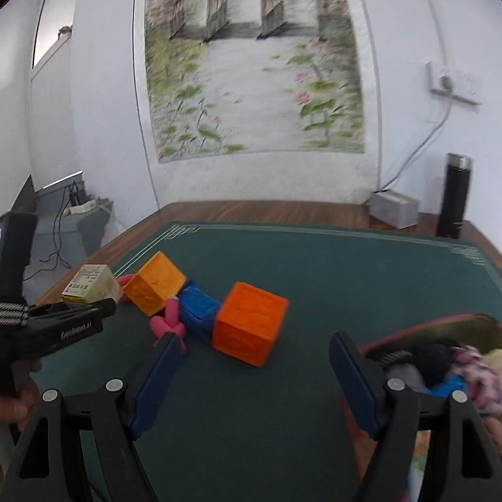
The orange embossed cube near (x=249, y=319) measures 5.5 centimetres across.
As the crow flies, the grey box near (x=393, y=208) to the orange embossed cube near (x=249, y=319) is 44.7 centimetres.
